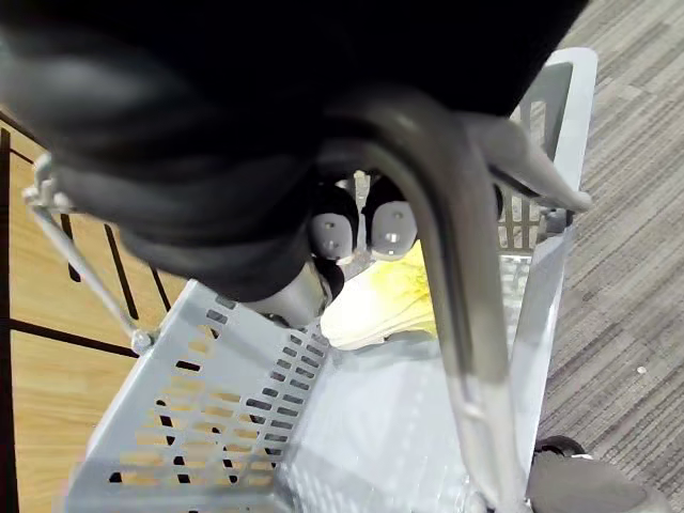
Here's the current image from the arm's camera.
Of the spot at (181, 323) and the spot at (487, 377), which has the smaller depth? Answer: Looks like the spot at (487, 377).
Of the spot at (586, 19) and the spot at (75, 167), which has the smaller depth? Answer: Looks like the spot at (75, 167).
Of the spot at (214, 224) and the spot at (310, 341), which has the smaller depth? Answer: Looks like the spot at (214, 224).
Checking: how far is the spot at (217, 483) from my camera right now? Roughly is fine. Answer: The camera is 304 mm from the spot at (217, 483).
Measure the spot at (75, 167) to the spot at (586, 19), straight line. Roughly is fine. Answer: 1689 mm
